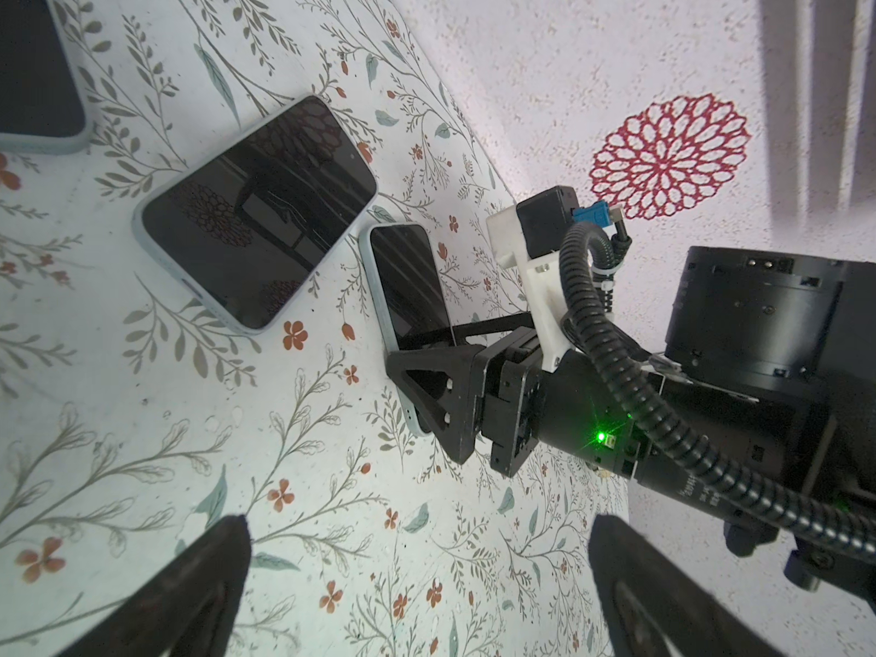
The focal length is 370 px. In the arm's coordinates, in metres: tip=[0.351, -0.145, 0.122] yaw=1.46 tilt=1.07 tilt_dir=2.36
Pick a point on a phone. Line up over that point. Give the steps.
Phone: pixel (241, 226)
Going straight down, the gripper lands at: (218, 499)
Error right in the picture ≈ -0.012 m, ignoring height (the point only appears right of the landing spot because of the viewpoint)
Error up in the picture ≈ 0.122 m
Picture right, in the arm's axes = (cos(yaw), sin(yaw)) = (cos(1.46), sin(1.46)) = (0.111, 0.994)
Picture up, in the arm's axes = (-sin(yaw), cos(yaw)) = (-0.994, 0.111)
Move = error right × picture right + error up × picture up = -0.012 × (0.111, 0.994) + 0.122 × (-0.994, 0.111) = (-0.123, 0.002) m
Goal = tip + move = (0.351, -0.145) + (-0.123, 0.002) = (0.228, -0.143) m
Distance to move = √((-0.123)² + 0.002²) = 0.123 m
Lined up before the move (within 0.02 m)? 0.123 ≥ 0.02, so no
